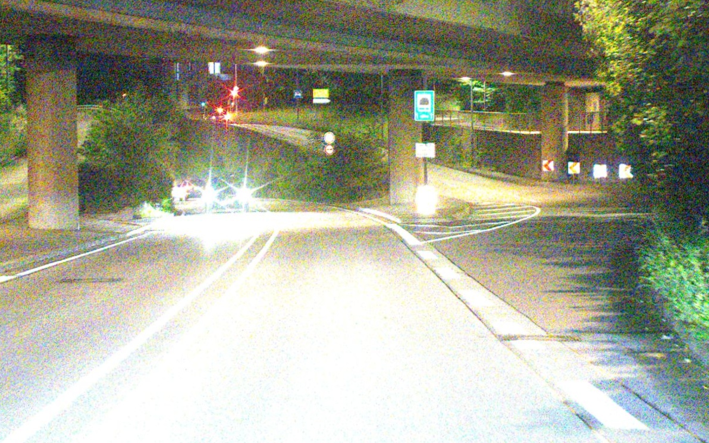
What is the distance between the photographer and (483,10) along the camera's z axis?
69.0m

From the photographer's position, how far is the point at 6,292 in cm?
2744

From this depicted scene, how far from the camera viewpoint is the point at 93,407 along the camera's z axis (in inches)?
548

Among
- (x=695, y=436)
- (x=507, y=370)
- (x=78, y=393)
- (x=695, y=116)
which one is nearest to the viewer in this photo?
(x=695, y=436)

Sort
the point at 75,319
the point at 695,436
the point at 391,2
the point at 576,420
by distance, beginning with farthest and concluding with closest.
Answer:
1. the point at 391,2
2. the point at 75,319
3. the point at 576,420
4. the point at 695,436

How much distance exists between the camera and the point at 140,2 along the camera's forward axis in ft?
156

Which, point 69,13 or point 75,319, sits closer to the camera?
point 75,319

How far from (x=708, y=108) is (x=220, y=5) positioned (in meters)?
35.2

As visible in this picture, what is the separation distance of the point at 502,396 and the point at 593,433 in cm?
230

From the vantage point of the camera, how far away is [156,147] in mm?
72257

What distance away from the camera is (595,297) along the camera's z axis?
26.6 meters

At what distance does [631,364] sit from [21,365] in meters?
5.11

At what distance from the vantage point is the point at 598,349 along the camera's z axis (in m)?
18.8

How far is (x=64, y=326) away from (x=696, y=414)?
9.37 m

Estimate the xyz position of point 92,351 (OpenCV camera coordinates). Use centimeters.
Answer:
(-235, 116, 1834)

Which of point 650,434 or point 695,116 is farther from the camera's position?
point 695,116

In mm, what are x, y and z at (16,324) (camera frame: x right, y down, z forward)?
(-3584, 1092, 21645)

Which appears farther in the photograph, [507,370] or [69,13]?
[69,13]

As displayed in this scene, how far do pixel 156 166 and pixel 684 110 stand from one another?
54893mm

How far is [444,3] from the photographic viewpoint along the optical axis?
65063mm

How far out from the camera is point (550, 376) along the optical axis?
1632cm

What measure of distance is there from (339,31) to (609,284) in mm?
33406

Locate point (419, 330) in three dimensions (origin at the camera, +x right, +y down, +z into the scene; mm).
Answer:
(675, 1115, 21034)
